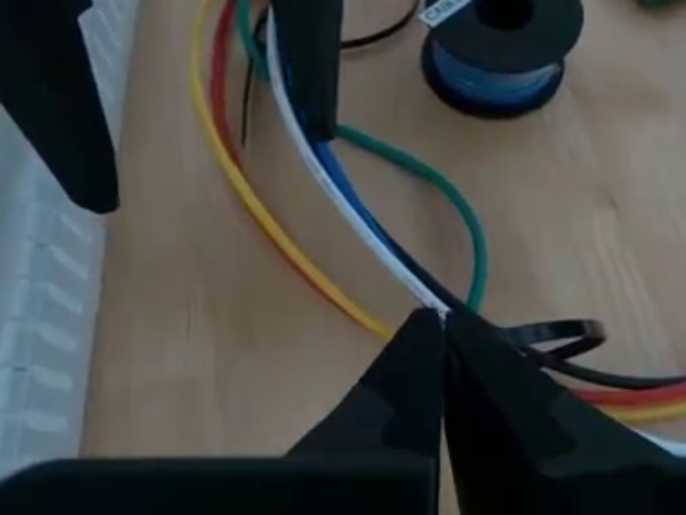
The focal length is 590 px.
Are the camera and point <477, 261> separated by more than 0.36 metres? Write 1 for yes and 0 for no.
0

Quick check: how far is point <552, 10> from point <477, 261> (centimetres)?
11.6 centimetres

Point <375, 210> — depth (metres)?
Approximately 0.258 metres.

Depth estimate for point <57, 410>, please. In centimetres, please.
Point <57, 410> sits about 21.1 centimetres away.

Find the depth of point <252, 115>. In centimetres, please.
Its depth is about 28.0 centimetres.

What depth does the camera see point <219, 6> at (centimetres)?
It's about 30.7 centimetres away.

